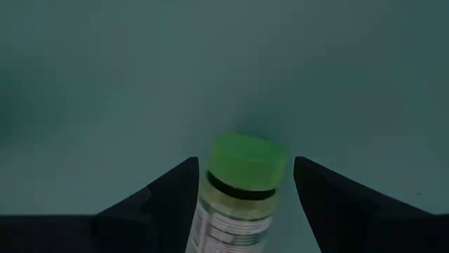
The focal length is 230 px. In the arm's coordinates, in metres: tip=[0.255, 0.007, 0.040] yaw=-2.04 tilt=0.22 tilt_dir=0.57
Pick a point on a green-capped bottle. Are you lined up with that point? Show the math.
Green-capped bottle: pixel (240, 190)
Where the gripper would land: (251, 154)
Error right in the image ≈ -0.006 m
Error up in the image ≈ -0.020 m
Image right, in the arm's axes = (cos(yaw), sin(yaw)) = (cos(-2.04), sin(-2.04)) = (-0.452, -0.892)
Image up, in the arm's axes = (-sin(yaw), cos(yaw)) = (0.892, -0.452)
Move = error right * image right + error up * image up = -0.006 * (-0.452, -0.892) + (-0.020) * (0.892, -0.452) = (-0.015, 0.014) m
New position = tip + move = (0.255, 0.007) + (-0.015, 0.014) = (0.240, 0.021) m
Distance to move = sqrt((-0.015)^2 + 0.014^2) = 0.021 m
Lined up (within 0.02 m)? 0.021 >= 0.02, so no
